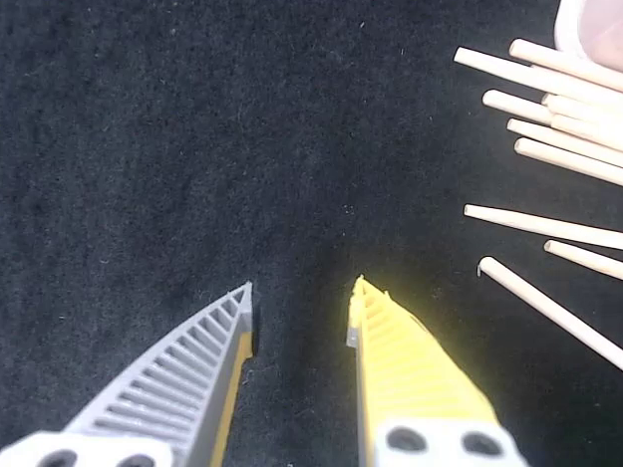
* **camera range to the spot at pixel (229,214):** 16.1 centimetres
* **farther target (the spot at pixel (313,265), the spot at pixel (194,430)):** the spot at pixel (313,265)
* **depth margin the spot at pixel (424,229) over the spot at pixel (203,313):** 4.9 centimetres
